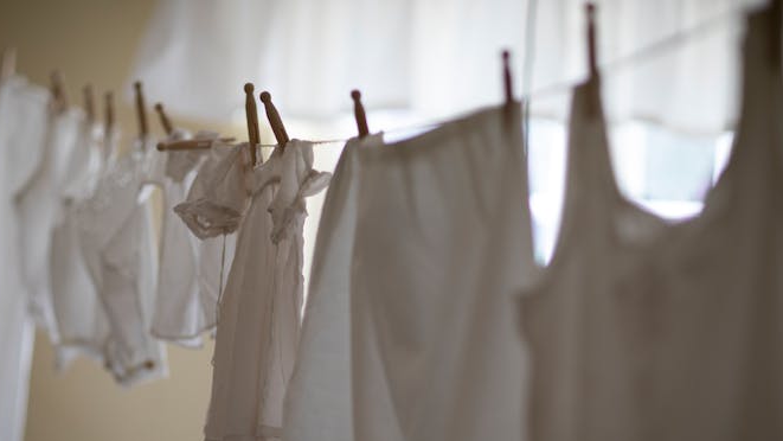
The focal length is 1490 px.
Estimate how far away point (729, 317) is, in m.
1.517
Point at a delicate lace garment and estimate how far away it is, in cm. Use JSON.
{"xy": [258, 320], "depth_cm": 189.7}
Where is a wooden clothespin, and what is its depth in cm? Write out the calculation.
Pixel: (251, 121)
Endpoints: (249, 82), (255, 163)
Span in pixels = √((255 − 249)² + (163 − 82)²) = 81 px
True span ≈ 10.5 cm
Depth = focal length × true span ÷ span in pixels = 1490 × 10.5 ÷ 81 = 193.1 cm
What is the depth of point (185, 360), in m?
2.796
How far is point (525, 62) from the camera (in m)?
2.383
